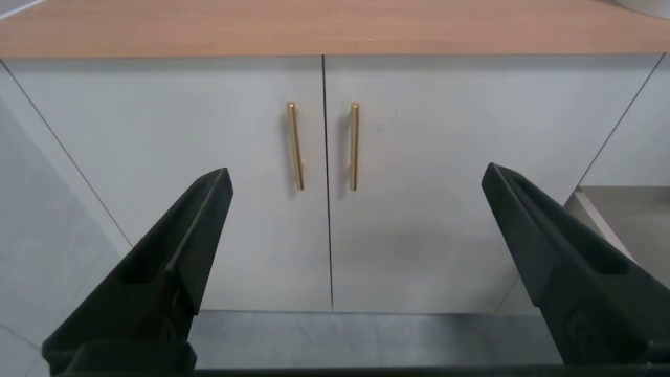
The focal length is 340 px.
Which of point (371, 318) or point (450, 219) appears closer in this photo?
point (450, 219)

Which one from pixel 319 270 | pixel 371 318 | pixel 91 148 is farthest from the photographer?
pixel 371 318

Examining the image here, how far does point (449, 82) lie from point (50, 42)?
41.7 centimetres

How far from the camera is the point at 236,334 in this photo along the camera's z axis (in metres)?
0.821

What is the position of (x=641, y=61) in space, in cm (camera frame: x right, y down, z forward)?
(32.8, -14.2, 36.3)

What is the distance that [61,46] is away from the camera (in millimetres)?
344

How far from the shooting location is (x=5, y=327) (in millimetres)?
438

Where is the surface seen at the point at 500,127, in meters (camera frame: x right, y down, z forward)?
(0.203, -0.081, 0.418)

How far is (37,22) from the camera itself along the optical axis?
365 mm

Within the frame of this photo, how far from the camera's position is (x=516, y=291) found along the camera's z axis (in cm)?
70.9

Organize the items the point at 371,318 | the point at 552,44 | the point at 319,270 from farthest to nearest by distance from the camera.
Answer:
1. the point at 371,318
2. the point at 319,270
3. the point at 552,44

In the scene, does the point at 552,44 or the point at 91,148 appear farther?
the point at 91,148

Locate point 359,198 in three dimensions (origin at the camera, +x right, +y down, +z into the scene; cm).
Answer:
(3.5, 0.8, 50.0)

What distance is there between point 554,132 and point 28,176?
67.8cm

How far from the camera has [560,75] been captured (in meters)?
0.372

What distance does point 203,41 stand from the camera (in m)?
0.336

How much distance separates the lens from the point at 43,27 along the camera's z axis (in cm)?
35.4

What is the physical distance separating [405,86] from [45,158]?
1.569 ft

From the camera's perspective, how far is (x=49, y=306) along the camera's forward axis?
19.51 inches

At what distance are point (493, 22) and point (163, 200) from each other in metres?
0.490

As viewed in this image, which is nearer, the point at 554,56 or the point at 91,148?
the point at 554,56

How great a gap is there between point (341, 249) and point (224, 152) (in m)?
0.259

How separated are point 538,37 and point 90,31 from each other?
452mm
